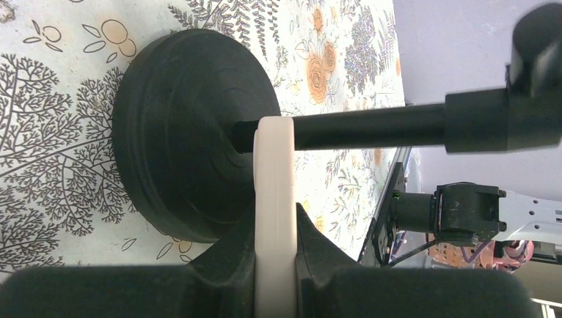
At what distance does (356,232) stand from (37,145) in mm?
351

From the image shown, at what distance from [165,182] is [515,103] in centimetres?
12.5

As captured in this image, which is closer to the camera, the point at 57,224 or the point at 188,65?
the point at 57,224

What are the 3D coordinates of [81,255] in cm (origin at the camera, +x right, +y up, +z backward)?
(-7.7, -3.7, -12.0)

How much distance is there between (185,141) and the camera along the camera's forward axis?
0.452 feet

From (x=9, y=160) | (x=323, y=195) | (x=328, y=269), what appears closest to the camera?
(x=328, y=269)

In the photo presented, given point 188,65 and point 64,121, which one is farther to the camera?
point 188,65

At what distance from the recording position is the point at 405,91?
2.390 feet

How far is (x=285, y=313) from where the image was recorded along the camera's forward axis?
8.0 centimetres

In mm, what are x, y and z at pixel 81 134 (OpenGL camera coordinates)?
(-77, 9, -121)

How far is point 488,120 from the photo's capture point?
3.87 inches

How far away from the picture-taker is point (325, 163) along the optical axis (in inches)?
12.32

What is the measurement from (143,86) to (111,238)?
0.064 m

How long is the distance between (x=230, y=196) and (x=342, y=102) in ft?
0.765

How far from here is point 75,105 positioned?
0.119 m

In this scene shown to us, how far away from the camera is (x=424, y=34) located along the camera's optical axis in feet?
2.109

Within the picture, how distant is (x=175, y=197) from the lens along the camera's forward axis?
0.133 metres

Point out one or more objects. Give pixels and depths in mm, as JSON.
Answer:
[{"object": "phone stand", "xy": [190, 135], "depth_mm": 140}]
